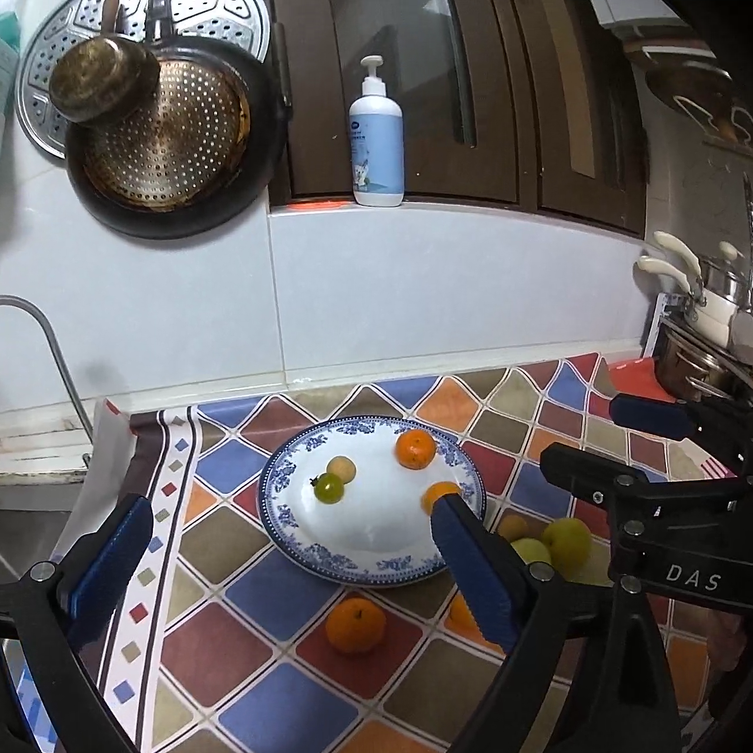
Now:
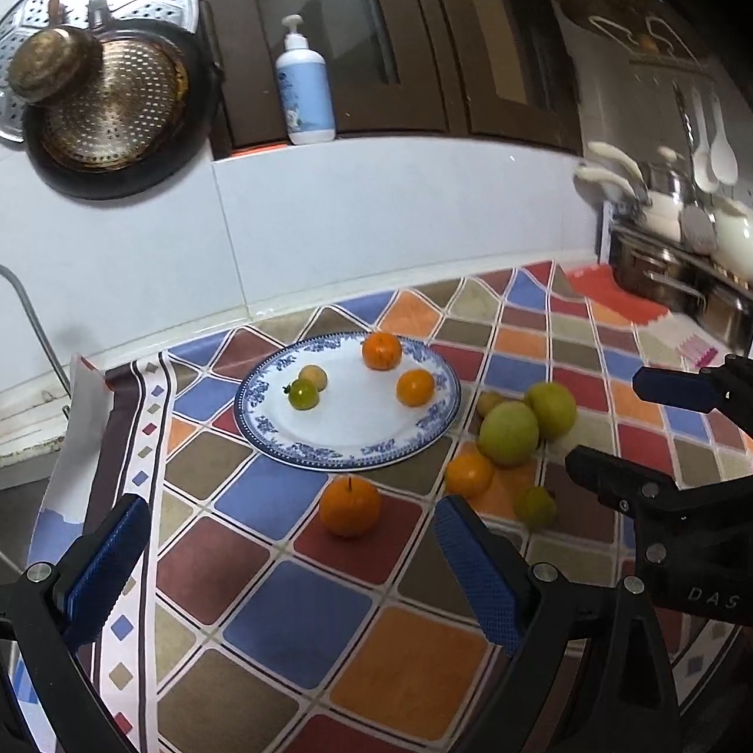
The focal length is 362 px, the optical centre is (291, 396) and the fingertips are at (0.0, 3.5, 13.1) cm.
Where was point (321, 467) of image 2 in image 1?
[335, 579]
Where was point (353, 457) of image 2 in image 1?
[367, 572]
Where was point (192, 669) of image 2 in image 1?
[185, 742]
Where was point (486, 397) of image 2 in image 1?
[509, 517]
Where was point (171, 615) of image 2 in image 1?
[172, 692]
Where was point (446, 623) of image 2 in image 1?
[417, 740]
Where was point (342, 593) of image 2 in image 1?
[333, 702]
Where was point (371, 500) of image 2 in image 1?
[377, 623]
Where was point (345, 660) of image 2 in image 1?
out of view
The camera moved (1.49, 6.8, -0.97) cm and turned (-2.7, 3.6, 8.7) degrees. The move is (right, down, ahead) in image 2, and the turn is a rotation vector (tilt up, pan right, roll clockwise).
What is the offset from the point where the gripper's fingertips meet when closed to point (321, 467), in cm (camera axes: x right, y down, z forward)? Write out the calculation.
In image 1: (335, 579)
Lens distortion: too large to triangulate
Depth by eye ≈ 26.7 cm
Right of the camera ≈ 2.2 cm
Down from the camera ≈ 5.4 cm
Offset = (right, down, depth) - fingertips = (2.2, 5.4, 26.7) - (0.0, 3.5, 13.1) = (2.2, 1.9, 13.6) cm
Between the fingers? no
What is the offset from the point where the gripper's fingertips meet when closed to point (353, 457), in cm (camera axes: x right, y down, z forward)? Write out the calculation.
In image 1: (367, 572)
Lens distortion: too large to triangulate
Depth by eye ≈ 27.1 cm
Right of the camera = (x - centre x) * depth / focal length = (353 - 291) * 27.1 / 362 = 4.6 cm
Down from the camera = (y - centre y) * depth / focal length = (457 - 396) * 27.1 / 362 = 4.6 cm
Offset = (right, down, depth) - fingertips = (4.6, 4.6, 27.1) - (0.0, 3.5, 13.1) = (4.6, 1.1, 14.0) cm
Between the fingers? no
